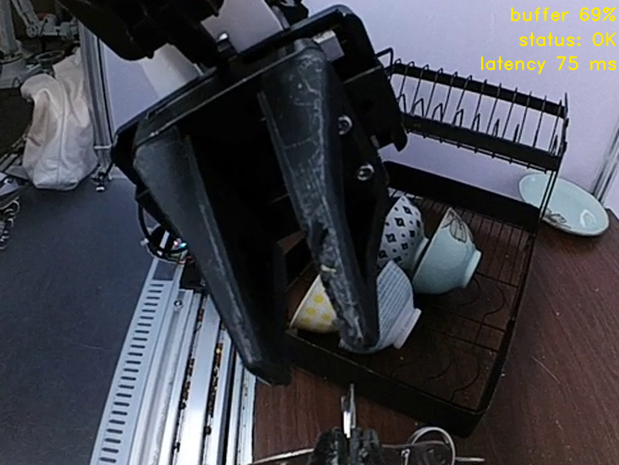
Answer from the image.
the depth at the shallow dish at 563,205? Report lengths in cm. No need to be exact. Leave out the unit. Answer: 74
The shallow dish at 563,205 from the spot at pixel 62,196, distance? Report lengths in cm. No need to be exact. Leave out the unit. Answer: 93
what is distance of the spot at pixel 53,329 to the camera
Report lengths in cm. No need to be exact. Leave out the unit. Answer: 47
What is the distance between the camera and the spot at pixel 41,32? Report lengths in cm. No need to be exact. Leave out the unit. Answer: 98
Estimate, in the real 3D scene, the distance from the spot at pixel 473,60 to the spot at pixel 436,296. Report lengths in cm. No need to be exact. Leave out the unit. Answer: 41
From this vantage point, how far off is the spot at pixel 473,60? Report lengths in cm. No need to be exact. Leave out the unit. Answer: 66
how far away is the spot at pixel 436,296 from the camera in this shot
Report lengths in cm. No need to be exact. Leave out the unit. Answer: 54
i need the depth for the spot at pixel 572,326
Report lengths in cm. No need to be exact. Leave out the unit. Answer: 52
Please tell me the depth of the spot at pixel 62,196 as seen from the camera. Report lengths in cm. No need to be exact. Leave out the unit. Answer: 68
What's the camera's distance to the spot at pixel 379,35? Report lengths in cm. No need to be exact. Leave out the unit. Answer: 64
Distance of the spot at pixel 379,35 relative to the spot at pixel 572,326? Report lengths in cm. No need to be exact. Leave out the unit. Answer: 53
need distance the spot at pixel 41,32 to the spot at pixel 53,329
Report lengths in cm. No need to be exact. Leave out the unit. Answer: 96
